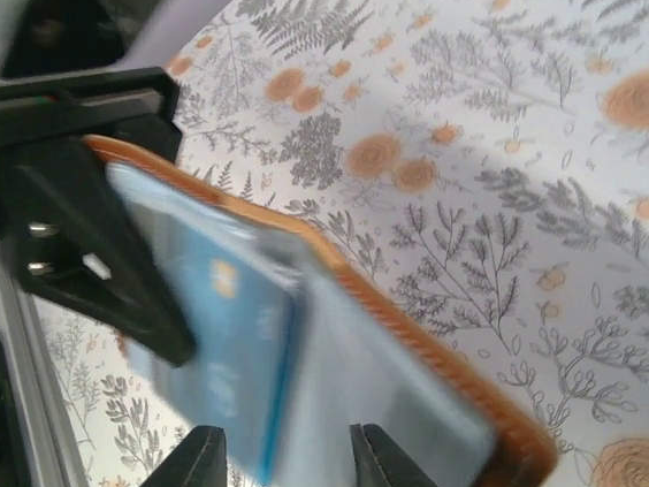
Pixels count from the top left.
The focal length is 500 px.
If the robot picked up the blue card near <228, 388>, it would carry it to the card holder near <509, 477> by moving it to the right in the frame.
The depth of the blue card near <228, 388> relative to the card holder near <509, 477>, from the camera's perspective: farther.
